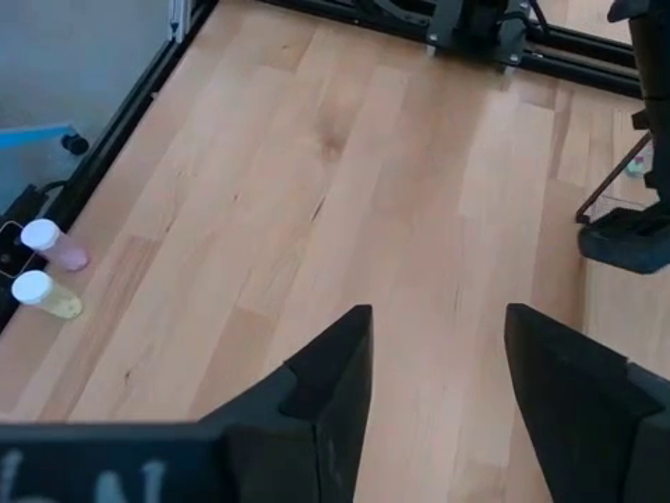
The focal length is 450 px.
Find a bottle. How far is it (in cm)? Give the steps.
Pixel: (39, 292)
Edges: (14, 281), (81, 306)
Span in pixels = sqrt((81 - 14)^2 + (306 - 281)^2) = 72 px
Actual span: about 5.9 cm
Depth = focal length * actual span / span in pixels = 450 * 5.9 / 72 = 36.9 cm
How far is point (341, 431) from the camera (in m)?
0.07
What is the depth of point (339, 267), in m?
0.46
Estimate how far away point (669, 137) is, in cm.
26.2
